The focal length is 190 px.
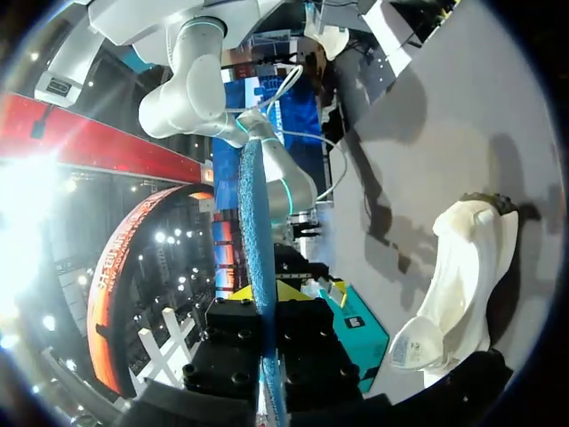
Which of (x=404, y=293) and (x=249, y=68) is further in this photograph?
(x=249, y=68)

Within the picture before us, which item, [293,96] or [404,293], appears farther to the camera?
[293,96]

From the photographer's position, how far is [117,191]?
10.616ft

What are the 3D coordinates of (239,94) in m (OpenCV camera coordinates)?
(-0.576, -1.757, 2.366)

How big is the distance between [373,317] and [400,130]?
0.517m

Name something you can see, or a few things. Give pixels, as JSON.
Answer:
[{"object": "shoe", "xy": [459, 284]}, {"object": "insole", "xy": [251, 259]}]

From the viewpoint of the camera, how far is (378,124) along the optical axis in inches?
15.58

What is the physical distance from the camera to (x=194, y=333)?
497.1 cm

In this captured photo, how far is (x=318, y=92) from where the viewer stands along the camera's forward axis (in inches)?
123.75

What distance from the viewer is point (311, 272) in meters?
0.305

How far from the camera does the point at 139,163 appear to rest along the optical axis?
345.6 cm

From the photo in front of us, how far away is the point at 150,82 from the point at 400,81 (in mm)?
5995

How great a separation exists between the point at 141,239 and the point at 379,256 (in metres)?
5.041

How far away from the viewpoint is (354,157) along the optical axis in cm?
60.5

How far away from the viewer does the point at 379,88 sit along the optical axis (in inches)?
52.77

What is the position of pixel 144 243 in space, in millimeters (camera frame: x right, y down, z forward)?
(-3441, 781, 3913)

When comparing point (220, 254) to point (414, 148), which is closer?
point (414, 148)

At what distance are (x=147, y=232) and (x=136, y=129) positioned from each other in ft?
8.959
